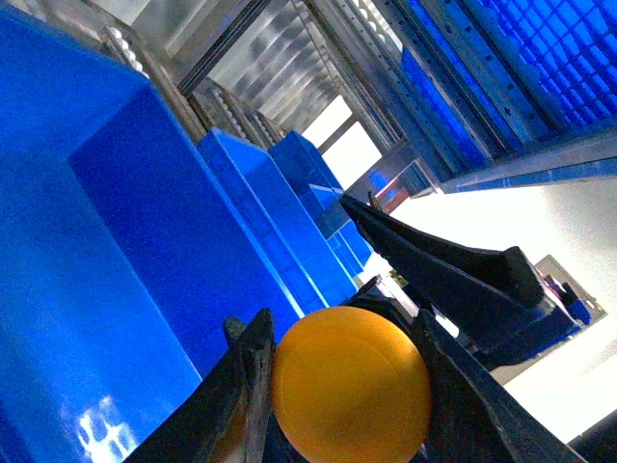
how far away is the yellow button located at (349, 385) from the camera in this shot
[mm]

~84 millimetres

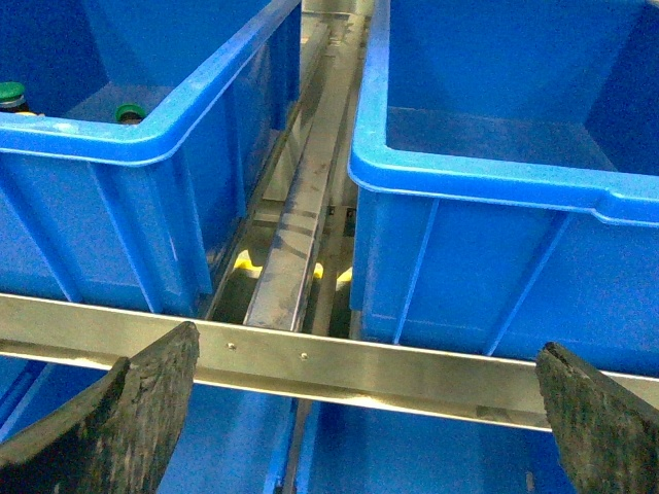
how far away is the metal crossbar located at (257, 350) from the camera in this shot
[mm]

~285 millimetres

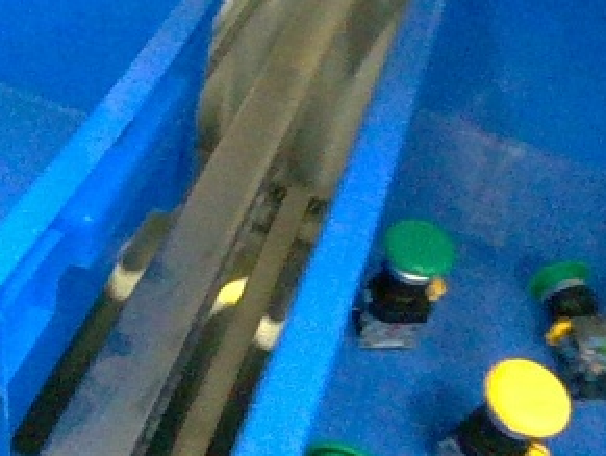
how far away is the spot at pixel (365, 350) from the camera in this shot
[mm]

~474 millimetres

